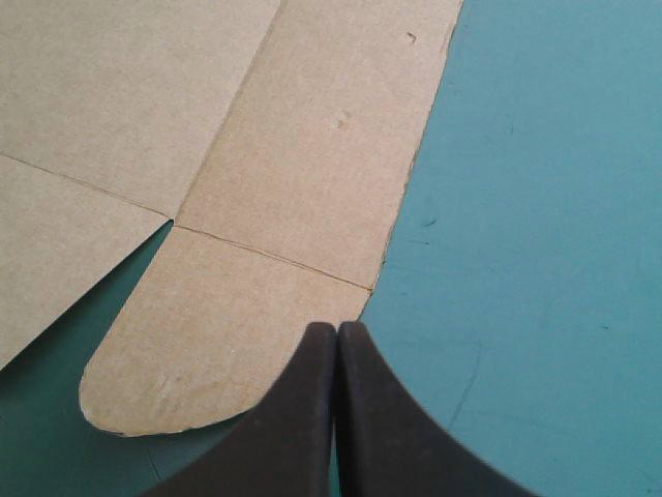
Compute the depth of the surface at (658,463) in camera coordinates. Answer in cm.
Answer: 20.7 centimeters.
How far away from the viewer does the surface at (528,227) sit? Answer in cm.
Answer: The camera is 24.8 centimeters from the surface at (528,227).
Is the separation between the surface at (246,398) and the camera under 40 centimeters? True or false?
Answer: True.
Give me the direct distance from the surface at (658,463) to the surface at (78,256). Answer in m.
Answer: approx 0.262 meters
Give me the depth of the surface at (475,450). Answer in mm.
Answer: I'd say 207 millimeters.
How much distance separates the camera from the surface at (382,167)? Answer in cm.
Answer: Maybe 26.0 centimeters.
